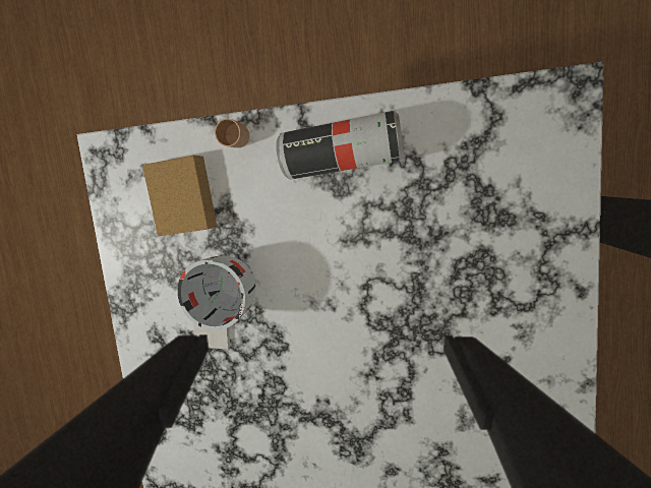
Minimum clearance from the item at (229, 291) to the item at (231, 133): 12.9cm
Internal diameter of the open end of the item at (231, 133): 2.9cm
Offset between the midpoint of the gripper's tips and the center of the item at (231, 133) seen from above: 20.1cm
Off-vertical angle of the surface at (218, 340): 90 degrees
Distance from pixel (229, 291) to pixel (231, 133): 20.3cm
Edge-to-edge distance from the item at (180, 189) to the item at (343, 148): 11.0cm
